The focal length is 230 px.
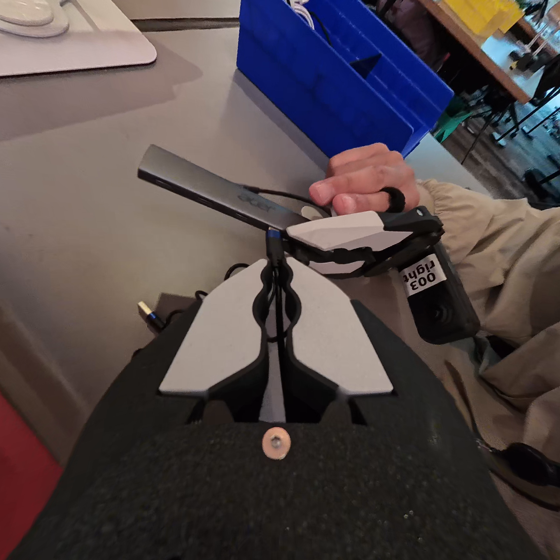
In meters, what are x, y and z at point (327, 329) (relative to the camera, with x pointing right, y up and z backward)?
(0.016, -0.017, -0.082)

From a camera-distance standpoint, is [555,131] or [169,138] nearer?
[169,138]

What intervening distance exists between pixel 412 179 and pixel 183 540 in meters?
0.244

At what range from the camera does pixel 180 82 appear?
0.307 m

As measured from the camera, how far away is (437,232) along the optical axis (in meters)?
0.201

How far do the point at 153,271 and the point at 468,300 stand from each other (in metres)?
0.274

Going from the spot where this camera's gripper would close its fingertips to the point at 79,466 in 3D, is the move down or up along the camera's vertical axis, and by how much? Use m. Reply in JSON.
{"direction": "down", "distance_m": 0.049}

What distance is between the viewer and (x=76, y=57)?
255mm

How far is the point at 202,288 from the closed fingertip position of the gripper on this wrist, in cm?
10.3

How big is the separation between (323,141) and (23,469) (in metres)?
0.425

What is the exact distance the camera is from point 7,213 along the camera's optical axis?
182mm

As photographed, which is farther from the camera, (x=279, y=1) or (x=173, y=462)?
(x=279, y=1)

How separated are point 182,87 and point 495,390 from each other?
61.3 centimetres

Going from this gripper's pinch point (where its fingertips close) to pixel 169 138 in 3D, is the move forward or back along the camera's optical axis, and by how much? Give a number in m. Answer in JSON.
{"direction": "forward", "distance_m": 0.123}

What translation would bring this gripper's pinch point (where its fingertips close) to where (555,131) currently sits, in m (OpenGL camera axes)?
(4.848, 2.607, -3.986)

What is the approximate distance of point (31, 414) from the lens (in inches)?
5.77

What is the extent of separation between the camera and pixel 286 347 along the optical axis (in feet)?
0.252

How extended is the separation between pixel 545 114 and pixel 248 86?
635.8 cm

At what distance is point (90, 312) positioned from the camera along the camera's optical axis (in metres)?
0.178

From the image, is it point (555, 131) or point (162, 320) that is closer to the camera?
point (162, 320)

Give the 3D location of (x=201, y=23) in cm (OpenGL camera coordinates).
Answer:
(-12.4, 40.9, -37.5)

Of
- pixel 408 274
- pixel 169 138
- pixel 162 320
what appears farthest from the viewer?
pixel 169 138

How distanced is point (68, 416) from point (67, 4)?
44.8 cm

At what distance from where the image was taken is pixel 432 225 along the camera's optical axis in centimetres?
18.2

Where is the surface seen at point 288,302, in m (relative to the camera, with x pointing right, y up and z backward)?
(0.004, -0.010, -0.103)

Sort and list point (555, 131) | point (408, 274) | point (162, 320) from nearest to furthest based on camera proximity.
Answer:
point (162, 320) → point (408, 274) → point (555, 131)

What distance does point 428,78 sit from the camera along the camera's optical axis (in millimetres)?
385
